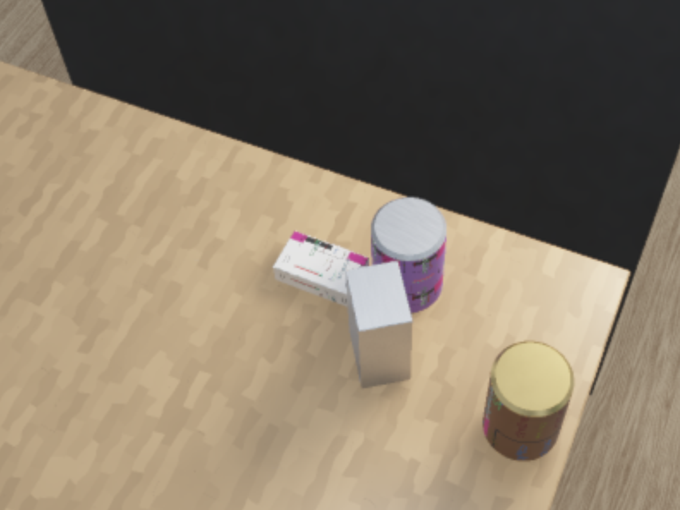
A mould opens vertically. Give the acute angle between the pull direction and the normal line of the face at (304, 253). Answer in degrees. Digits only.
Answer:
0
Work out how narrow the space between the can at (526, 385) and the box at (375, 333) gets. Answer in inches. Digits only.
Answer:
3
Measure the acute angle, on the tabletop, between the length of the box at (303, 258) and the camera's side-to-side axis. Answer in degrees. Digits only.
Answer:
25
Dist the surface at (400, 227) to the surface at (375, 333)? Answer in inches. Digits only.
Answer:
5
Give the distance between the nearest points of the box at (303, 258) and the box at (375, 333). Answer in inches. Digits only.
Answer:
1
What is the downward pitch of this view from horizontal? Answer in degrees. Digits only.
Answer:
57
